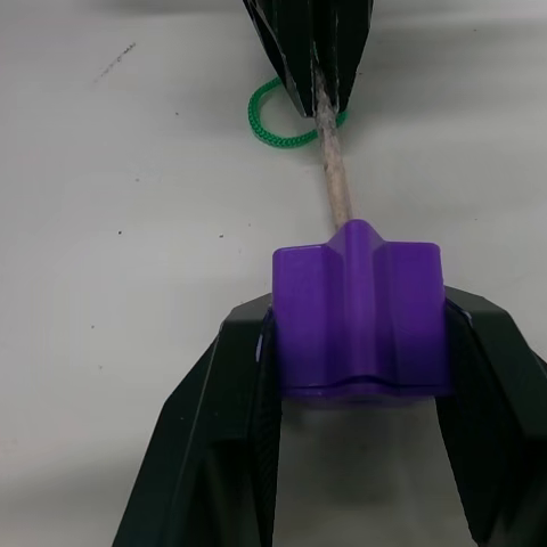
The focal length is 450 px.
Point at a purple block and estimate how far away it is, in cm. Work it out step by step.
Pixel: (358, 296)
Opposite edges: (275, 316), (443, 305)
Size in pixels = sqrt((443 - 275)**2 + (316 - 305)**2) = 168 px
Real size ~ 3.0 cm
Distance from the camera = focal length * real size / size in pixels = 450 * 3.0 / 168 = 8.0 cm
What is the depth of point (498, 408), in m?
0.062
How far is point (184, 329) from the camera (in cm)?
9.7
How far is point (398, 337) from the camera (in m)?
0.076
